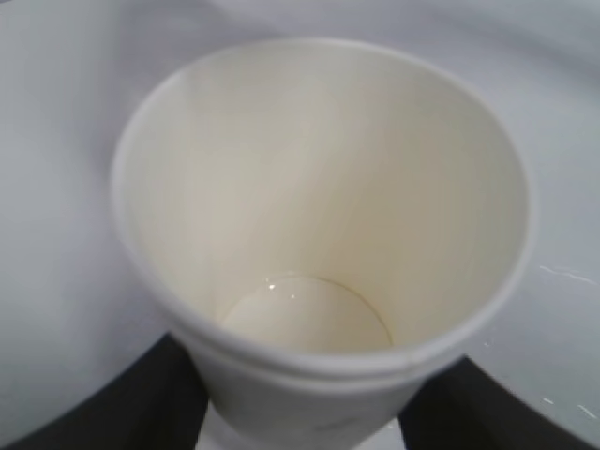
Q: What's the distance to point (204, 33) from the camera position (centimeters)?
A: 30.4 centimeters.
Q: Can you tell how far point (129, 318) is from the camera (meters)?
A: 0.178 meters.
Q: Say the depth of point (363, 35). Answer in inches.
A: 12.7 inches.
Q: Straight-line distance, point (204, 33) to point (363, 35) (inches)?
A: 4.3 inches.
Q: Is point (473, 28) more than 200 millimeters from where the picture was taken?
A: Yes.
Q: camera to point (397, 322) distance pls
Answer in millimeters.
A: 141 millimeters.
